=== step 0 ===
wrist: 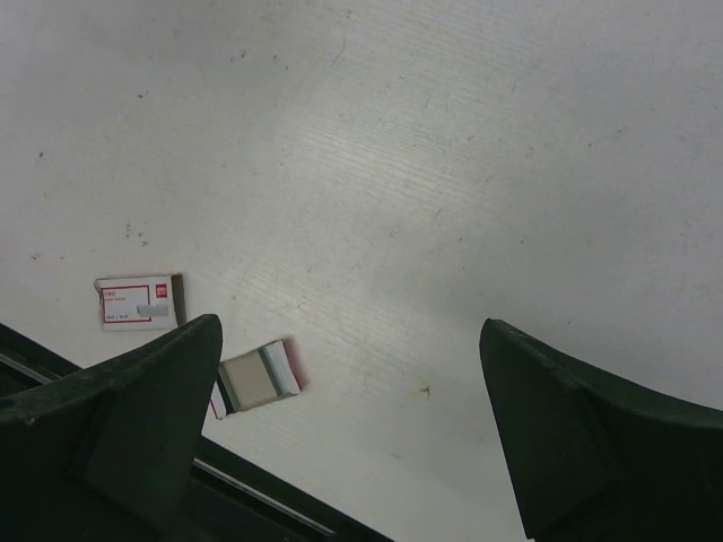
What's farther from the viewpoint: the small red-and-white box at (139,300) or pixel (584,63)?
small red-and-white box at (139,300)
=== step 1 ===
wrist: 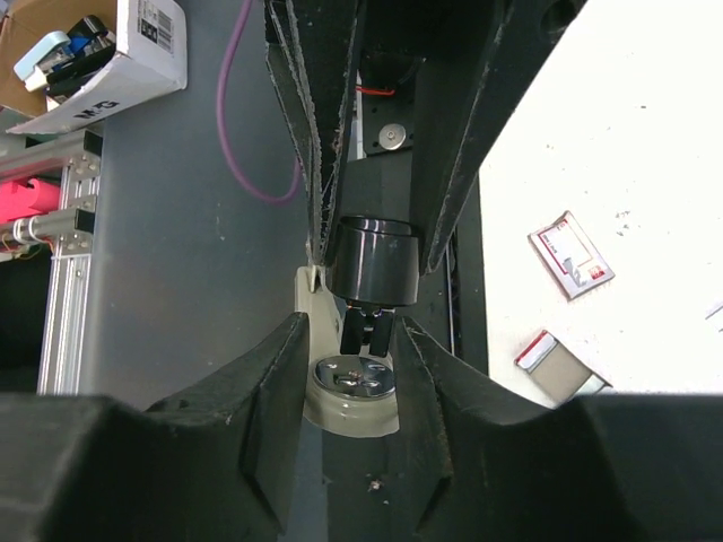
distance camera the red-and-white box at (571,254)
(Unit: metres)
0.374
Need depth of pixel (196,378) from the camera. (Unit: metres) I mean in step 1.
0.522
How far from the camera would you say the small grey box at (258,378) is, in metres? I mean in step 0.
0.311
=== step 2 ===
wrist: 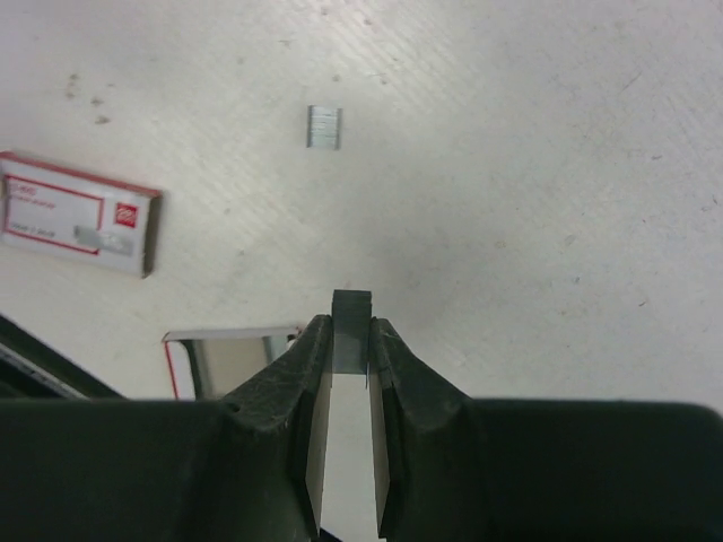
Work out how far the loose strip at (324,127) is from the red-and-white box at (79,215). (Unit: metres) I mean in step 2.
0.113
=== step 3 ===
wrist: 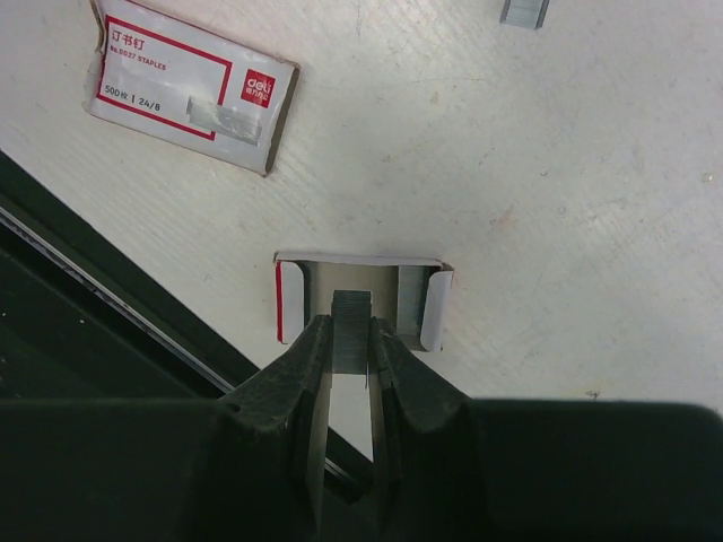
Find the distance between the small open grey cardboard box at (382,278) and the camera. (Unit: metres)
0.184
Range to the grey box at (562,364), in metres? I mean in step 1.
0.370
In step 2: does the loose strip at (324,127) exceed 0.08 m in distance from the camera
Yes.
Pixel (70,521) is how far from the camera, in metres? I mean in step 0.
0.073
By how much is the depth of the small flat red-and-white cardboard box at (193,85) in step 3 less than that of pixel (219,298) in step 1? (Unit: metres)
0.382
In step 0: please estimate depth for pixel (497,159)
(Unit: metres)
0.276
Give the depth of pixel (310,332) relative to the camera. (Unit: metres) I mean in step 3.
0.125
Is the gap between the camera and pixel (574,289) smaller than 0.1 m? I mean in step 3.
No.
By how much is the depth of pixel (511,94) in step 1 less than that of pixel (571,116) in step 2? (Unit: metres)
0.077
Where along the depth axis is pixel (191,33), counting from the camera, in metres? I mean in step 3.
0.142
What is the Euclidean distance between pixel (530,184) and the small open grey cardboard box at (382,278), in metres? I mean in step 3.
0.068
